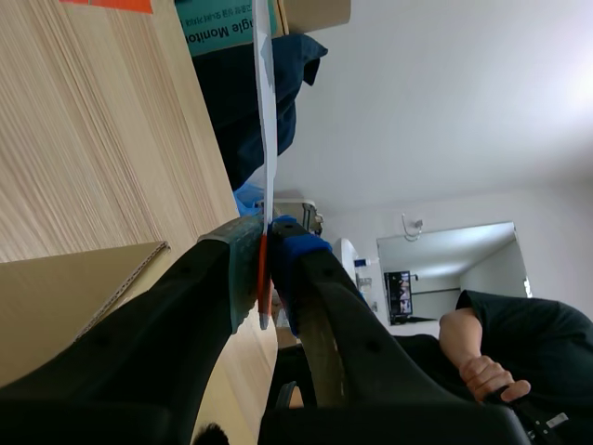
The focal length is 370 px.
> What's the camera-distance offset of the spot at <526, 274> beyond the spot at <130, 266>?
Approximately 77.7 inches.
> Along the viewing direction, how far away is the spot at <3, 203>?
Approximately 7.8 inches.
> Check if the spot at <74, 369> is closer to camera than the spot at <455, 179>.
Yep.
> Nearer to camera: the spot at <106, 309>, or the spot at <362, 278>?
The spot at <106, 309>.
> what is distance between the spot at <526, 274> and the spot at <455, 179>
Approximately 28.5 inches.
